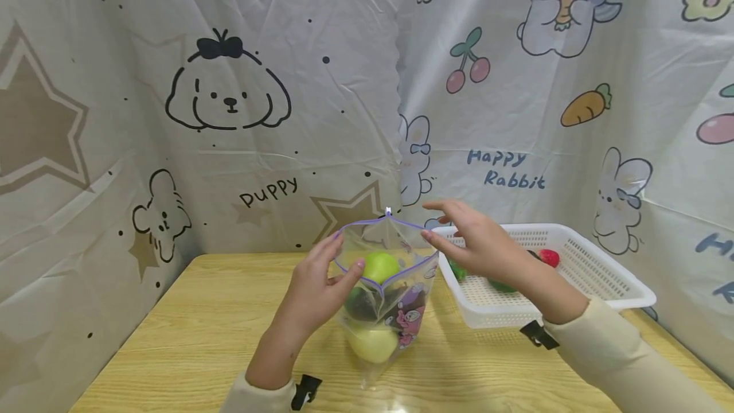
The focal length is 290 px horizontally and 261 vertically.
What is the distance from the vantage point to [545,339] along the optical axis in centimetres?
32.0

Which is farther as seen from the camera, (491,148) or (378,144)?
(491,148)

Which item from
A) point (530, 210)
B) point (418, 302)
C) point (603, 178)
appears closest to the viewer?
point (418, 302)

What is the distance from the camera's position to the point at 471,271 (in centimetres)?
34.5

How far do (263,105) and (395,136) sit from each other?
27.7 cm

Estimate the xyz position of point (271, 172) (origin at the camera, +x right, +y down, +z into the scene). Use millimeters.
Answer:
(-227, -85, 636)

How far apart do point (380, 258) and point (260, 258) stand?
1.217 ft

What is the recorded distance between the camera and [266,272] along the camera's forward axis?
666mm

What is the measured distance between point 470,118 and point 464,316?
480 millimetres

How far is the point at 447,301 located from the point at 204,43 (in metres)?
0.726

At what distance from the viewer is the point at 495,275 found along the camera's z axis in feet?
1.069

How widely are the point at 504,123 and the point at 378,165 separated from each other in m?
0.322

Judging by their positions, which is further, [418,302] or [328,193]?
[328,193]

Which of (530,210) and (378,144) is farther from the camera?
(530,210)

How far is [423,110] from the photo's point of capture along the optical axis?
61.3cm

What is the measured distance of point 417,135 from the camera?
2.108 feet

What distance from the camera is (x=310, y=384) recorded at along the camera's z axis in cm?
34.6

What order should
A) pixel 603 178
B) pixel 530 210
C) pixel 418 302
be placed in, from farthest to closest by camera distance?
pixel 530 210, pixel 603 178, pixel 418 302

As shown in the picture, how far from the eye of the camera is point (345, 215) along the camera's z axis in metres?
0.868

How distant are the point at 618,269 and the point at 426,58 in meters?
0.590

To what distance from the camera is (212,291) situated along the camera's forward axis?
0.618 meters

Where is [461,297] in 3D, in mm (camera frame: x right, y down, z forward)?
(153, 174, 495)

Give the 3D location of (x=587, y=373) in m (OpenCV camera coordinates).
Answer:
(0.216, 0.186, 0.288)
